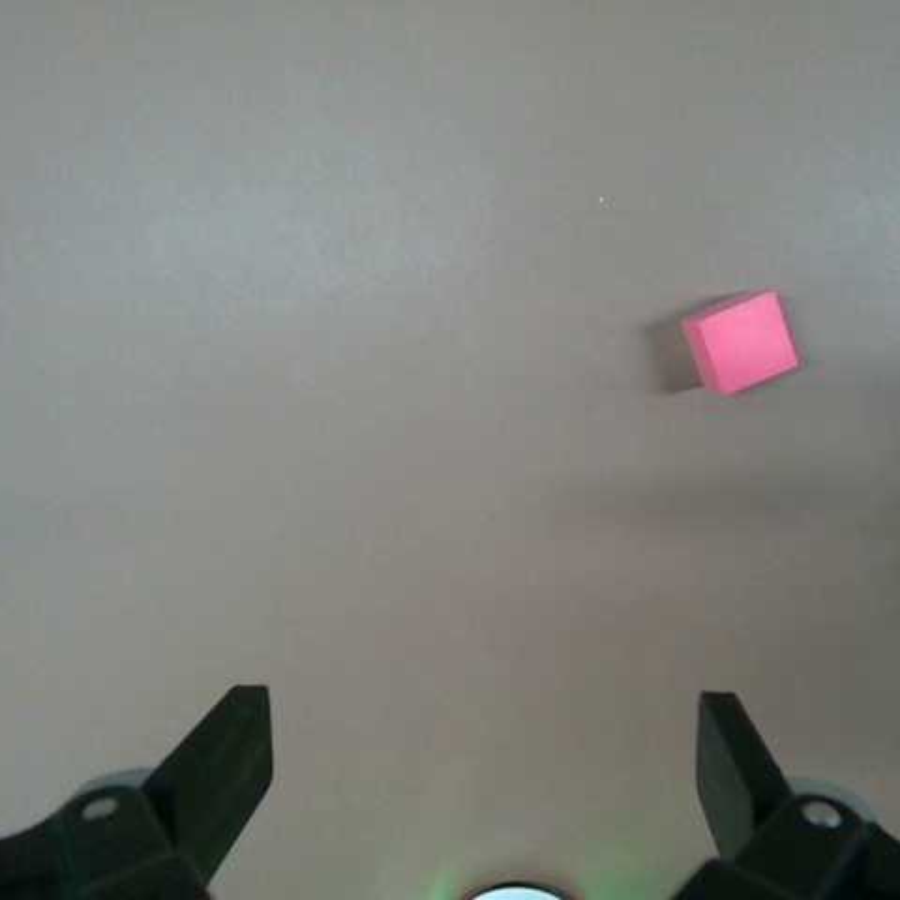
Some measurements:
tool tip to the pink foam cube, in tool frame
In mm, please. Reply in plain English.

Should be 162 mm to the right, 117 mm up and 378 mm forward.

